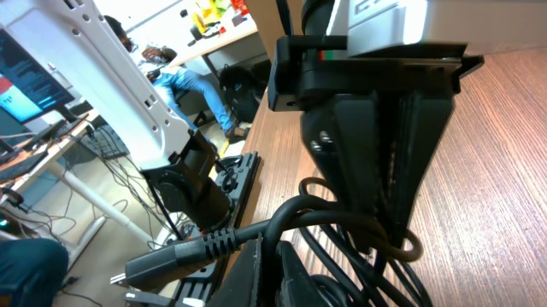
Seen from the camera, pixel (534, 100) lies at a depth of 0.36 metres.
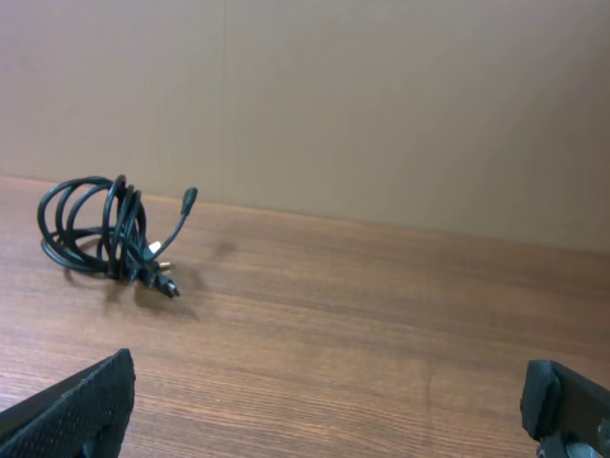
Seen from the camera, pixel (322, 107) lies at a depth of 0.57 metres.
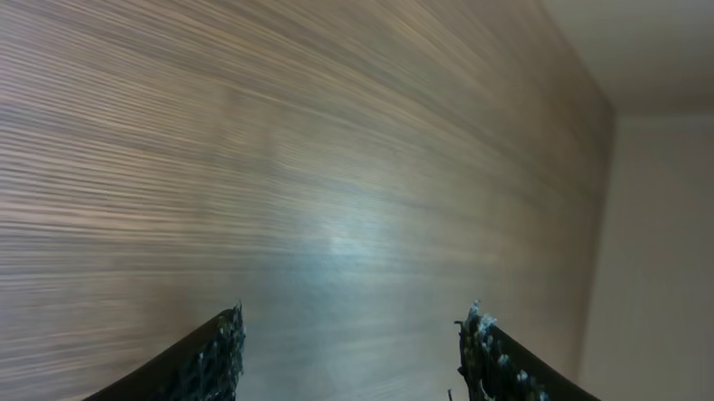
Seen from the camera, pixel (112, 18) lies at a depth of 0.19 metres.
